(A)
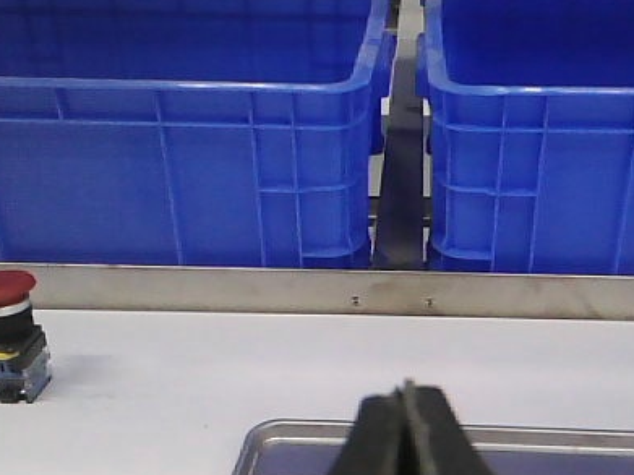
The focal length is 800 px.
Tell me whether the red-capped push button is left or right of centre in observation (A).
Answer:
Left
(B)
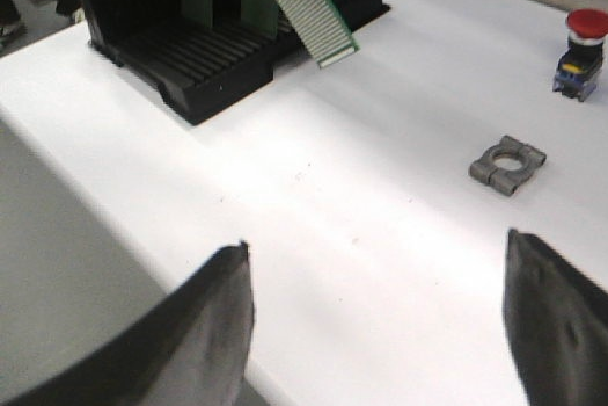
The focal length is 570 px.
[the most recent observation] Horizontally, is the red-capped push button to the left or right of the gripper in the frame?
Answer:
Right
